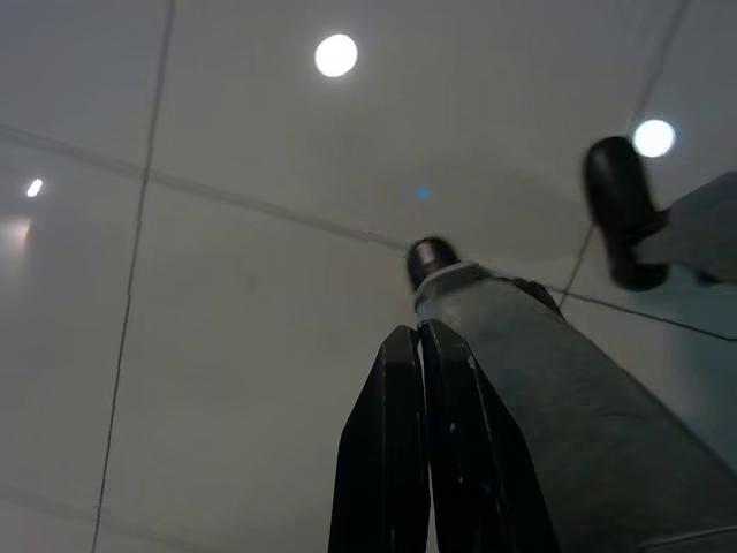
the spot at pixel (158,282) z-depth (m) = 0.646
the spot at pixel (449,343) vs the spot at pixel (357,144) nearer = spot at pixel (449,343)
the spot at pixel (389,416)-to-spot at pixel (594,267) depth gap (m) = 0.547
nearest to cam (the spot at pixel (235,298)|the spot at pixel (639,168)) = spot at pixel (639,168)
